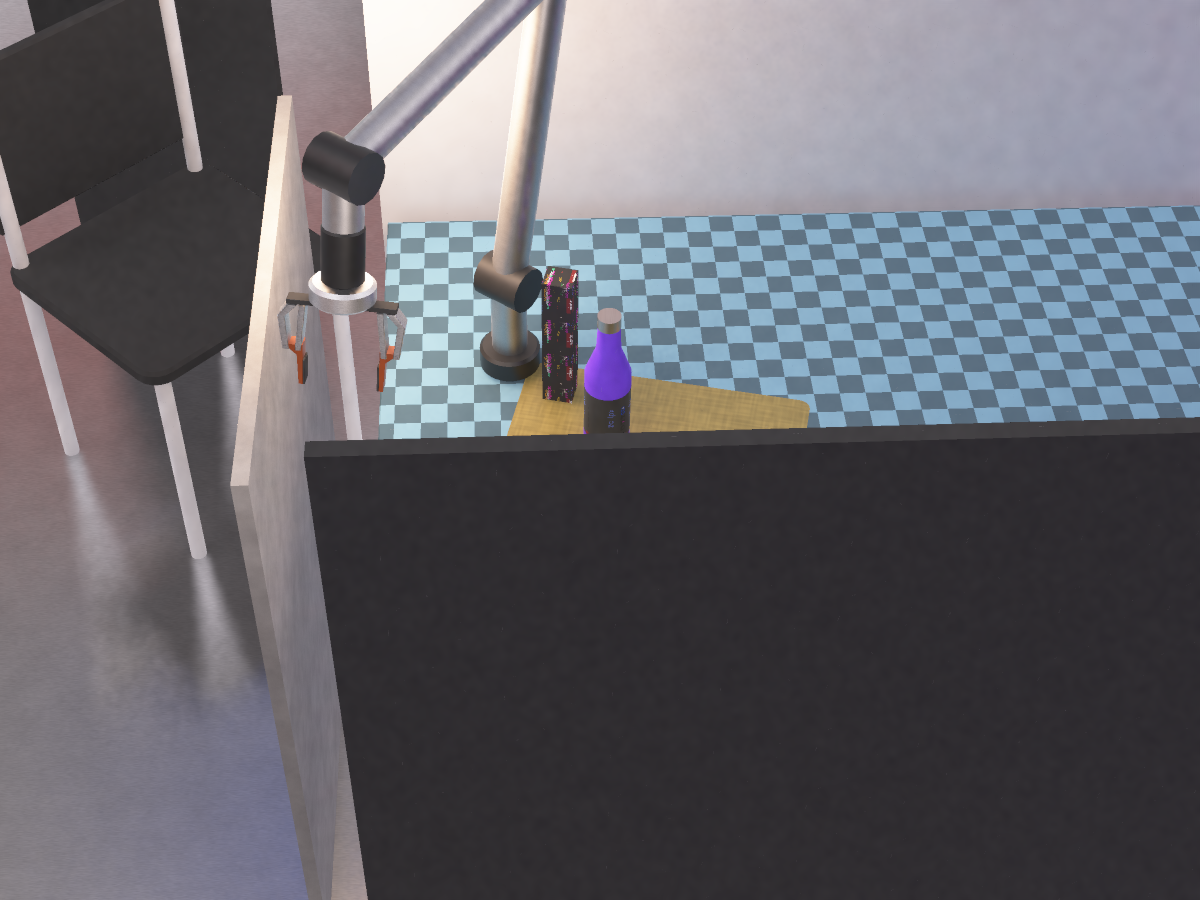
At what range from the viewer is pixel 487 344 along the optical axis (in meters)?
2.48

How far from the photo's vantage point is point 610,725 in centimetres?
193.6

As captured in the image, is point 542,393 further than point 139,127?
No

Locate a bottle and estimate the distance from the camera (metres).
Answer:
(607,379), 2.269 metres

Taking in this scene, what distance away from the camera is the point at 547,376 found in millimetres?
2423

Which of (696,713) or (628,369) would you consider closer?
(696,713)

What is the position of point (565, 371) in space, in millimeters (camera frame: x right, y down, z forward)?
(-46, -104, 2410)

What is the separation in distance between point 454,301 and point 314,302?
52.7 cm

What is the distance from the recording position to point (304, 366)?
2.15 m

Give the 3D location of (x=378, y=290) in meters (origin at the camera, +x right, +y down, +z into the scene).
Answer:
(-0.464, -0.334, 3.794)

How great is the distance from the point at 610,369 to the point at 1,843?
1331 mm

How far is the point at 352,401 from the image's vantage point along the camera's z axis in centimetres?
337.7

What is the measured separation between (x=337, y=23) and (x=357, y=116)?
403mm

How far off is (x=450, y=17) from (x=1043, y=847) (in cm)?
134.2

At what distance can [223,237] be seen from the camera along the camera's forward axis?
125.35 inches

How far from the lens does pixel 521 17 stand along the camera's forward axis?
2.11 metres

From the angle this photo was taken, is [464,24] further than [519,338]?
No

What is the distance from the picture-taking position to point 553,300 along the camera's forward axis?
2325 millimetres
